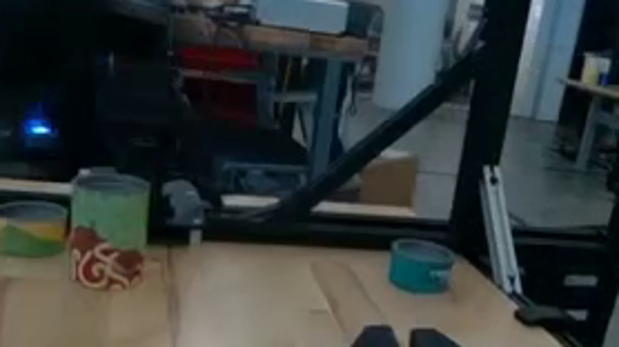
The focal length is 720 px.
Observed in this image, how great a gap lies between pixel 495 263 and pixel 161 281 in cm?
35.7

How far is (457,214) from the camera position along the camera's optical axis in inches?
33.20

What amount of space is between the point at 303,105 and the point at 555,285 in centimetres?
213.5

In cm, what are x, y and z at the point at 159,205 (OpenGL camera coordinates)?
(-15.3, -3.5, -75.1)

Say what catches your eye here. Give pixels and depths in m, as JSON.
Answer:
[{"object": "small blue-rimmed tin", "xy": [417, 265], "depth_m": 0.709}, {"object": "low green tin", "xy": [30, 230], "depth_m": 0.663}, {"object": "green-labelled can", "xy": [105, 230], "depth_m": 0.611}]

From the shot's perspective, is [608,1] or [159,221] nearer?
[159,221]

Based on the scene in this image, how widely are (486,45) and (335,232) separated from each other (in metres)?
0.264

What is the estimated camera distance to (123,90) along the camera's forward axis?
28.29 inches

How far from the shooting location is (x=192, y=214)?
0.765 m

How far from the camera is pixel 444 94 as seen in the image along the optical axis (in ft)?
2.603

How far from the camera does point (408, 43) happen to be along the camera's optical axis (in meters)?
4.965

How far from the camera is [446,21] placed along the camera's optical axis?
4.960 m

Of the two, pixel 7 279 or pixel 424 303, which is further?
pixel 424 303

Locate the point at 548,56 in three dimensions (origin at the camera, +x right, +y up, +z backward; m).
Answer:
(1.603, 0.774, -4.816)

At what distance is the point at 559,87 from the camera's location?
4.824 meters

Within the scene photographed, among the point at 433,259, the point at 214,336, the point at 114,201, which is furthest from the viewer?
the point at 433,259

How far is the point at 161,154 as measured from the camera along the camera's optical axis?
757mm

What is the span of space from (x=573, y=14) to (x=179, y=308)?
4.738 m
